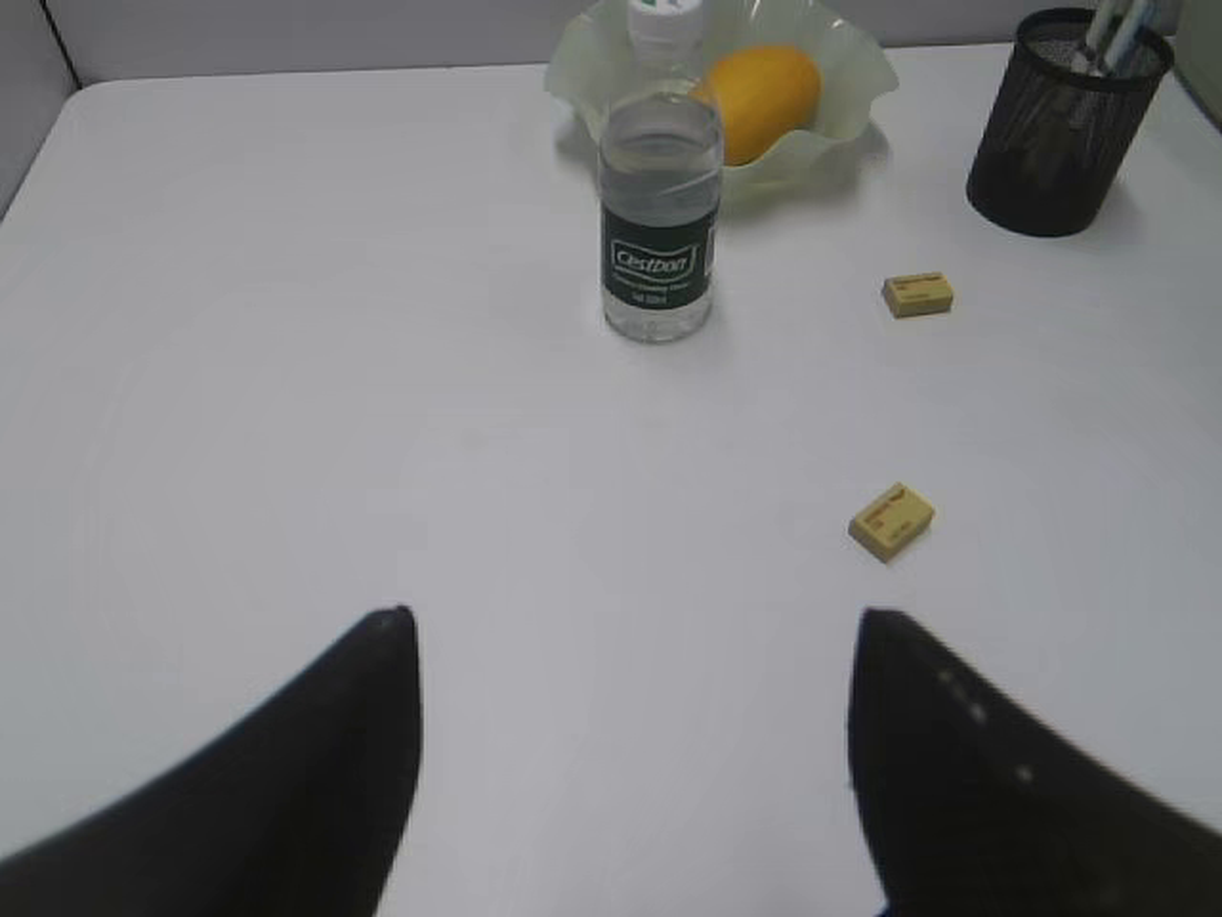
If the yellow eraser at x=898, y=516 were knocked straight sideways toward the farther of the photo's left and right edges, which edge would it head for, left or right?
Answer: left
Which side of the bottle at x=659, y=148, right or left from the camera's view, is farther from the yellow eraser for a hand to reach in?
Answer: left
